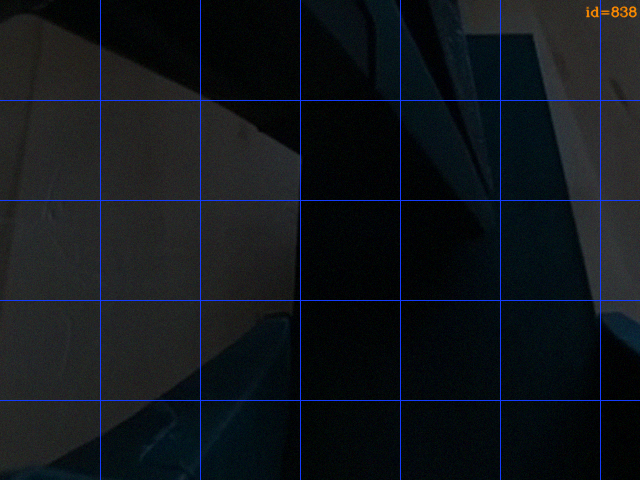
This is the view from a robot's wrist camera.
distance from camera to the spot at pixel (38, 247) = 19.3 centimeters
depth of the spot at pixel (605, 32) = 21.3 centimeters
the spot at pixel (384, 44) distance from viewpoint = 8.6 centimeters
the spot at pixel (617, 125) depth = 19.4 centimeters
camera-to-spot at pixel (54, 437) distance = 16.5 centimeters
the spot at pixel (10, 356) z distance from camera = 17.7 centimeters
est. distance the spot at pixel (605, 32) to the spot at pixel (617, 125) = 4.1 centimeters
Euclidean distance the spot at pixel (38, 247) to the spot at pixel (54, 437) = 5.6 centimeters
